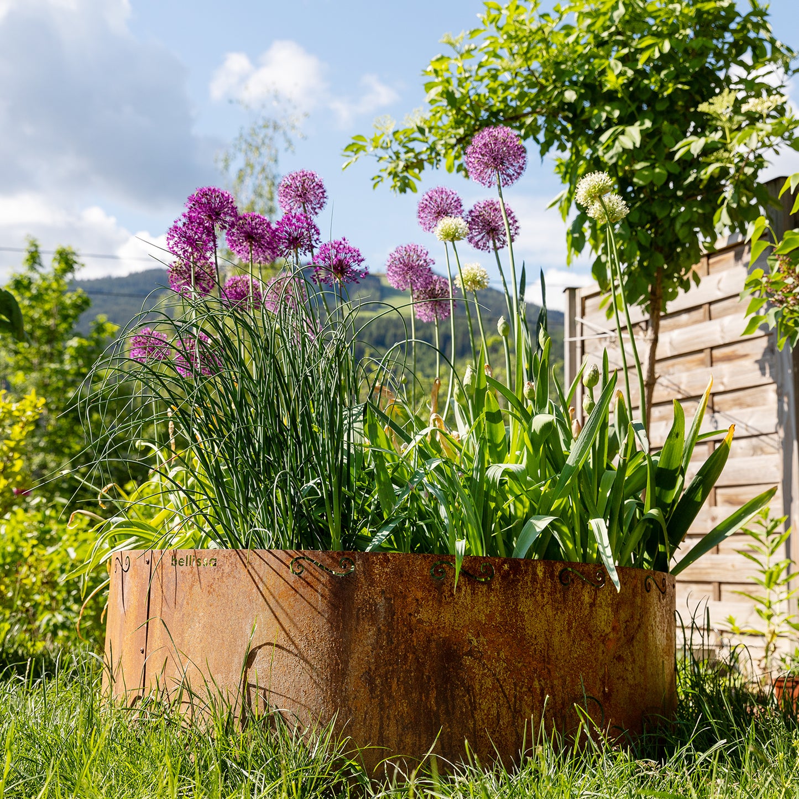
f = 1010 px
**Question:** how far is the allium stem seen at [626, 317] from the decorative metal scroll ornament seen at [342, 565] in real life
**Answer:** 81 cm.

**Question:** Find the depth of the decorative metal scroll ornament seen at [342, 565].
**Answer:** 161 cm.

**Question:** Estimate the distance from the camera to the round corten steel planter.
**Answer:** 159 cm.

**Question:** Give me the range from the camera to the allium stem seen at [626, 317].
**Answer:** 203 cm.

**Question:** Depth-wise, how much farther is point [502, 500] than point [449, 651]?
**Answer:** 26 cm.

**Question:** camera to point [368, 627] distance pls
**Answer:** 159 cm.

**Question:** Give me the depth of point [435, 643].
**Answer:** 160 cm.

